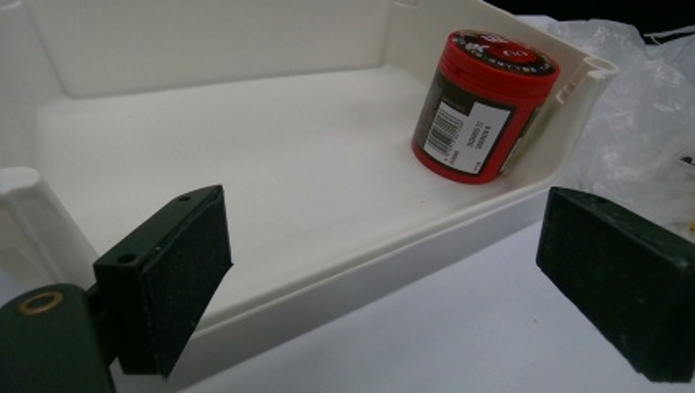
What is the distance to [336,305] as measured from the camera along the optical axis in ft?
0.49

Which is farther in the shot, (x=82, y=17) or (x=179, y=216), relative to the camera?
(x=82, y=17)

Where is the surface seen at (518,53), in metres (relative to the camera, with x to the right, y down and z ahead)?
(0.094, -0.079, 0.195)

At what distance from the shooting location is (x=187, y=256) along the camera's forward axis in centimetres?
7.8

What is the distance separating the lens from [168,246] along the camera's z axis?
0.07 meters

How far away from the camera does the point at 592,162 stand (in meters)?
0.24

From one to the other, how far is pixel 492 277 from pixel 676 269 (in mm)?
123

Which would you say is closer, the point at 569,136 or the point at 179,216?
the point at 179,216

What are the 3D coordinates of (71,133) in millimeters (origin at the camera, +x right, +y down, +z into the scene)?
(-159, -37, 203)

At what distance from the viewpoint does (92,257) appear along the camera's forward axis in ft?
0.27

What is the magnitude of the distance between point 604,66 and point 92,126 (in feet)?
0.97

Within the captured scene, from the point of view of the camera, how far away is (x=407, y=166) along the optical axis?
0.755 ft

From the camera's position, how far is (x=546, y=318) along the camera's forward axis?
168 millimetres

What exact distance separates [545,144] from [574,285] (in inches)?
5.83

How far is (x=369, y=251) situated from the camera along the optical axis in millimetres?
144

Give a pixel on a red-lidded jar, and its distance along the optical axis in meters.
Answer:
(481, 105), 0.192 meters

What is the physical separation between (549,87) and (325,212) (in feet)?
0.45
